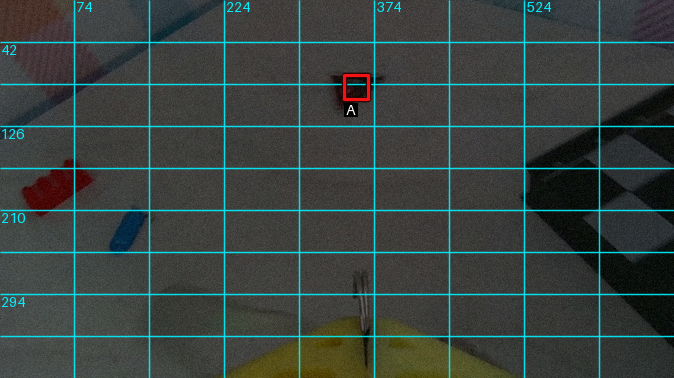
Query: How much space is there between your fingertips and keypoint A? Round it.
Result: Approximately 17in
